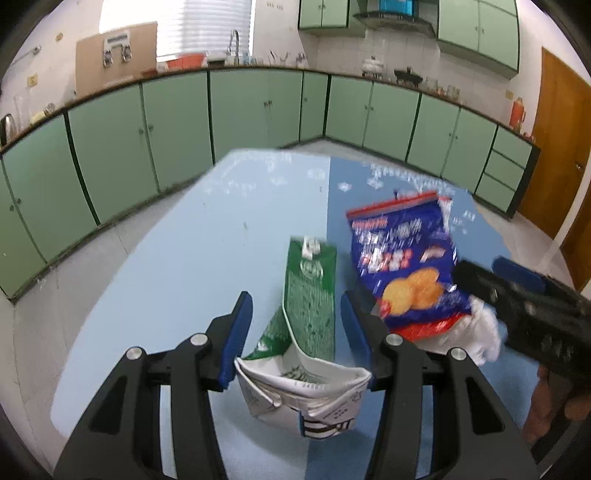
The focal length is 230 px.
How far does the surface at [153, 151] lie from the point of view of this shot (centimetres)? Roughly is fine.
=> 104 centimeters
How far does the surface at [471, 316] lie from the point of view of this shot (centimetres)? Roughly is fine.
=> 12 centimeters
How far does the surface at [269, 144] lie from the point of view of this shot (centimetres)? Roughly is fine.
=> 175 centimeters
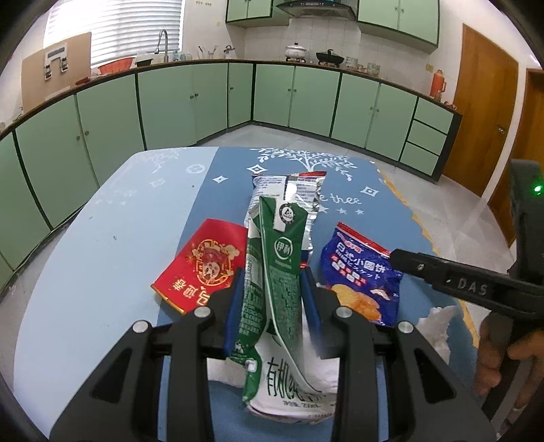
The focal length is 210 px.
How far does the surface at [310, 205] lie from the point of view of this shot (centimetres)? Roughly is fine.
=> 21 centimeters
How far does the surface at [257, 63] lie from the point of view of this shot (centimetres)? Roughly is fine.
=> 177 centimeters
How far does the surface at [313, 68] lie from the point of view of this shot (centimetres)? Roughly is fine.
=> 157 centimeters
